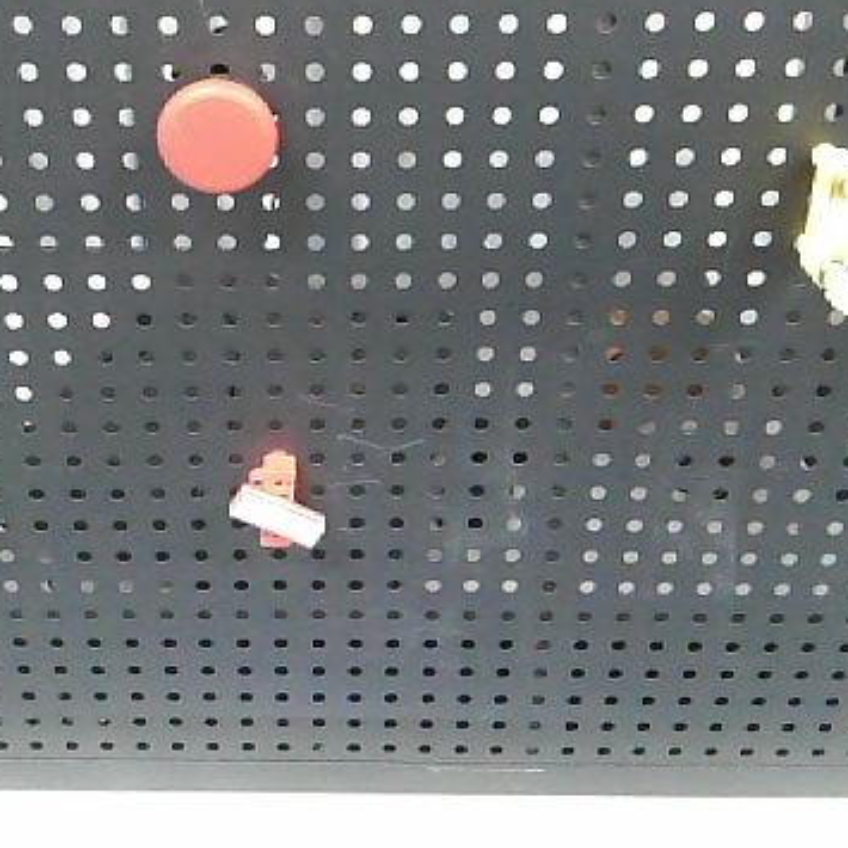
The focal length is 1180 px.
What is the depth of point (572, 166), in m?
0.403
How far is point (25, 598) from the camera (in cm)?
49.2
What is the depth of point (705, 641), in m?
0.499
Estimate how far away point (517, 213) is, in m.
0.411
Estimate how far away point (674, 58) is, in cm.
38.7
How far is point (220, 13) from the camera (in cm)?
38.0
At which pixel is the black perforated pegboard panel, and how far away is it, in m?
(529, 247), 0.418 m
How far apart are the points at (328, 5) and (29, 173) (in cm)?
11.8
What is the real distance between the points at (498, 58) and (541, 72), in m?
0.015
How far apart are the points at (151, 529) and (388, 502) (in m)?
0.096
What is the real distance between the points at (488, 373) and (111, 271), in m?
0.145
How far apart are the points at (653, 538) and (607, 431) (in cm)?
5.8
